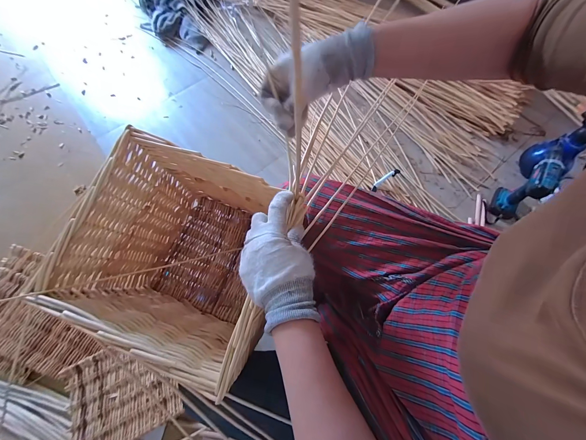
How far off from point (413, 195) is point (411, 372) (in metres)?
0.697

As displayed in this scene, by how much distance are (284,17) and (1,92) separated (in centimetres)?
137.7

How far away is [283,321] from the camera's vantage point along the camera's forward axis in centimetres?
26.2

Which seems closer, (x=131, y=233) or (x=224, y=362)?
(x=224, y=362)

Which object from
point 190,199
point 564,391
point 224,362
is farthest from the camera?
point 190,199

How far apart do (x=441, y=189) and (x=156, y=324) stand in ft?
3.229

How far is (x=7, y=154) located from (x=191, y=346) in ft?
4.173

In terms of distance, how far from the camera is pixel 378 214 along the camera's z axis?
46.7 centimetres

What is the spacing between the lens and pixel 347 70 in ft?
1.018

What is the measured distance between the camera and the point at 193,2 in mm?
1251

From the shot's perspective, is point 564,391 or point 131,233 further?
point 131,233

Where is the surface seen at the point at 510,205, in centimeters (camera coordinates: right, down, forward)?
(72.3, -4.8, 83.0)

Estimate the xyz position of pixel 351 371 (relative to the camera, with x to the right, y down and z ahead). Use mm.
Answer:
(98, 250, 414)

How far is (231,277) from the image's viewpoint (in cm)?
60.1

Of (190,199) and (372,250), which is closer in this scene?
(372,250)

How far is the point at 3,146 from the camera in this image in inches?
40.90

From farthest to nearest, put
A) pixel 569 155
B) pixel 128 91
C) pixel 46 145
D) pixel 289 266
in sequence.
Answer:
pixel 128 91
pixel 46 145
pixel 569 155
pixel 289 266

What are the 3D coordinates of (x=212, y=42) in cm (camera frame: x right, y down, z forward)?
(-39.8, -87.0, 122.8)

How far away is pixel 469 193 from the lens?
92.4cm

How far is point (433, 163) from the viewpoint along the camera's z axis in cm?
97.5

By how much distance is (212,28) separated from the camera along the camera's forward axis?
123.6 centimetres

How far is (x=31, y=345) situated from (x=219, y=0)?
1.707 m

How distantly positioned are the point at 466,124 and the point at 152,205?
3.796ft
